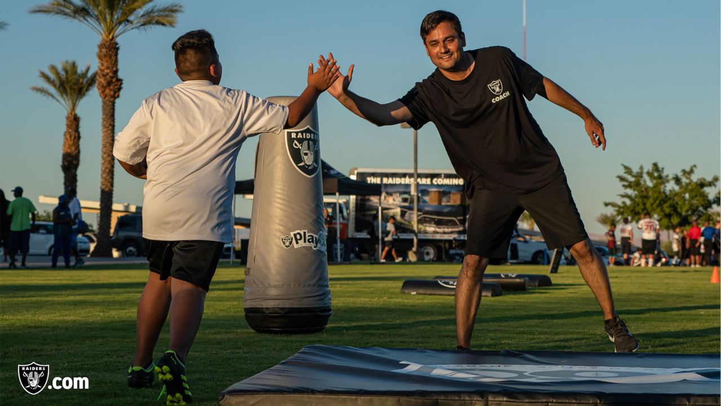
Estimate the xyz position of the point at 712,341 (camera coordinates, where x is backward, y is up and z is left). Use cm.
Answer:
(-648, -108, -275)

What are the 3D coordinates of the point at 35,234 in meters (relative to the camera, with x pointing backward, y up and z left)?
(-35.91, -1.35, 14.08)

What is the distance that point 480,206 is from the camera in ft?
17.1

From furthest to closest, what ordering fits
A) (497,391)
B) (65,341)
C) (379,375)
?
(65,341), (379,375), (497,391)

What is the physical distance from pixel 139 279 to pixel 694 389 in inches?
524

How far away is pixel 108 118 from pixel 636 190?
39.5 metres

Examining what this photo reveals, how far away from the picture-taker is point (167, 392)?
377 centimetres

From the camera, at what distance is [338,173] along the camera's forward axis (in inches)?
1001

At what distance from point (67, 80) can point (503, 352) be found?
135ft

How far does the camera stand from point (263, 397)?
9.82ft

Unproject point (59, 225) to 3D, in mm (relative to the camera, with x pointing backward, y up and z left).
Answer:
(-19281, -517, 6986)

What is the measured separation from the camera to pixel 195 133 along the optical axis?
4.15m

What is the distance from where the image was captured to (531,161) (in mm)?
5086

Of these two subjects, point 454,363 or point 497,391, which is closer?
point 497,391

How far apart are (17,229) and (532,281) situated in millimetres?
11736

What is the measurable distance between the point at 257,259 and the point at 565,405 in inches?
162

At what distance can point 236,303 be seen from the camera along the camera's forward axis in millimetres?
9938

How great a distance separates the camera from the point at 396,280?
16.0 meters

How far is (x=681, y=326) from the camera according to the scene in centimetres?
776

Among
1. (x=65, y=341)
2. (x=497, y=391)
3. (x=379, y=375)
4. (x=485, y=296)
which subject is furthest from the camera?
(x=485, y=296)

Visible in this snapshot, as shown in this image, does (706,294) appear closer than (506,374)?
No

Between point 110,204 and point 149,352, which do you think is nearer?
point 149,352

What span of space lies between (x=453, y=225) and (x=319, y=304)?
102 feet
